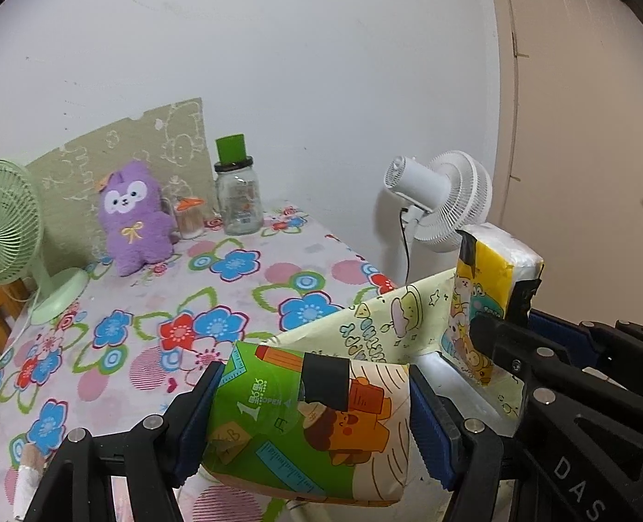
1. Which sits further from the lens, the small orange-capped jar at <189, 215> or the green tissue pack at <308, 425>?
The small orange-capped jar
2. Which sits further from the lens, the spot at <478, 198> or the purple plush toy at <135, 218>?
The spot at <478, 198>
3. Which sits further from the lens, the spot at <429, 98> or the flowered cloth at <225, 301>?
The spot at <429, 98>
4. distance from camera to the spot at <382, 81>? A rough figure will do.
65 centimeters
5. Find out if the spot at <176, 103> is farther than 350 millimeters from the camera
Yes
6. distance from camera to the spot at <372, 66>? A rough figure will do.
62 centimeters
